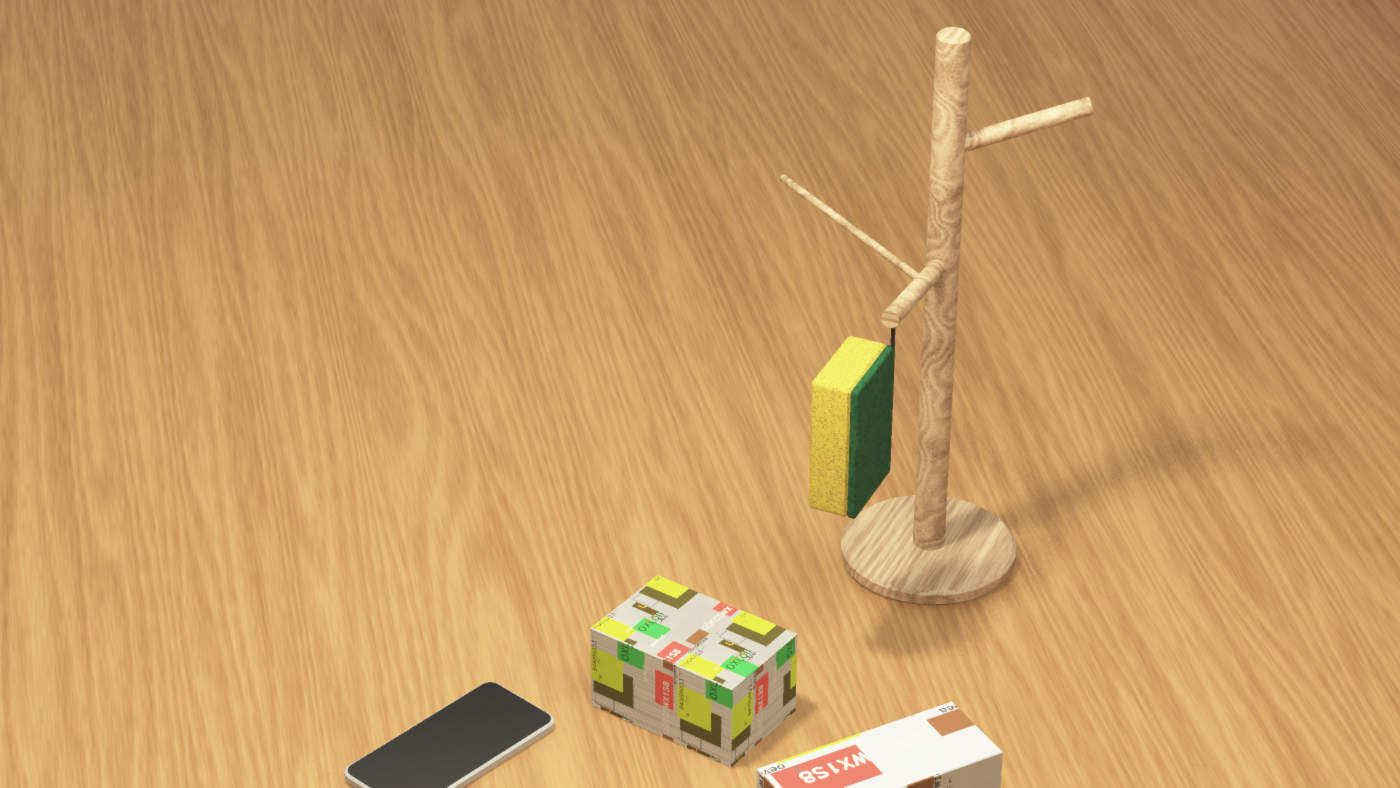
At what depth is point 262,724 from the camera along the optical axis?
7.844 ft

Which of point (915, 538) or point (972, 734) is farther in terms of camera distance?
point (915, 538)

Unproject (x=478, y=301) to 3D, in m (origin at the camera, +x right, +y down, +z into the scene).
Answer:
(-0.192, -0.080, 2.897)

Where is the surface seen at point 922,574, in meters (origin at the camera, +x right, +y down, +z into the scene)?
(0.169, 0.137, 2.528)

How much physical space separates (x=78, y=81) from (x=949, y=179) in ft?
3.869

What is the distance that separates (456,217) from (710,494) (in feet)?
1.655

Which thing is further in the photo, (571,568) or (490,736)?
(571,568)

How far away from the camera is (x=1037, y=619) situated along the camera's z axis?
2503mm

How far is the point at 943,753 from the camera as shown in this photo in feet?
7.275

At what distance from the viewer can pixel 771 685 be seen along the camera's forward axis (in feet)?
7.747

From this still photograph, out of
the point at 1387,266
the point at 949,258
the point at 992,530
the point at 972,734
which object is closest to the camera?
the point at 972,734

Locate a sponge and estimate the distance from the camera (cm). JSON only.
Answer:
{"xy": [851, 427], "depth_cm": 232.7}

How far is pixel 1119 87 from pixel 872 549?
2.809 ft

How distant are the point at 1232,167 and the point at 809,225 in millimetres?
414

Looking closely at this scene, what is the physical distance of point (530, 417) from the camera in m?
2.739

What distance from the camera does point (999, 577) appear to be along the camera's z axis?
253.0 cm

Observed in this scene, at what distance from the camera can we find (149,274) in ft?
9.627

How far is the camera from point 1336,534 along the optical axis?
2600 millimetres
